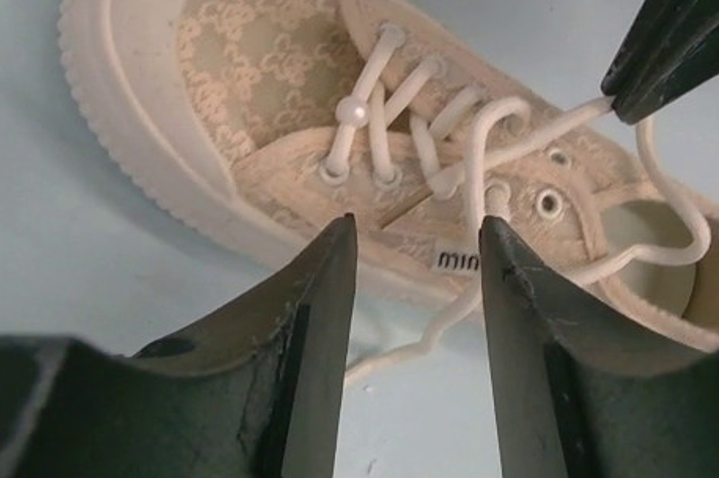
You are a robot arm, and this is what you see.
To line the gripper up with the shoe near 272,95, it needs to move 0.04 m left.
The approach depth from the fingertips to the shoe near 272,95 is about 0.05 m.
